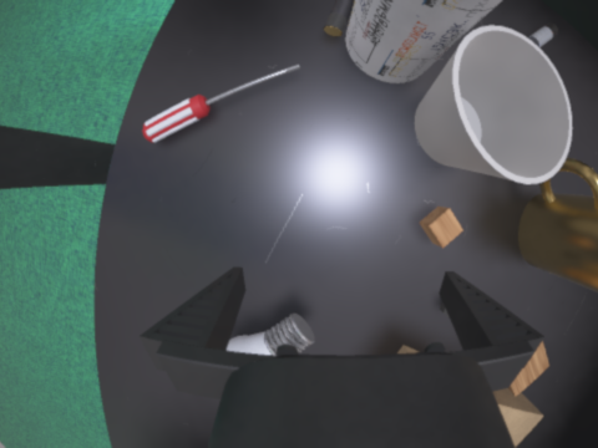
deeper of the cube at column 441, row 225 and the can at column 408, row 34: cube
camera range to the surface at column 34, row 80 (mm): 874
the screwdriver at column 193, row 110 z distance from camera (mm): 174
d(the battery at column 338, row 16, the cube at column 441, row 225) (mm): 165
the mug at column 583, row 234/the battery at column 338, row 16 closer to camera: mug
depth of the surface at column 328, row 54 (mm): 181
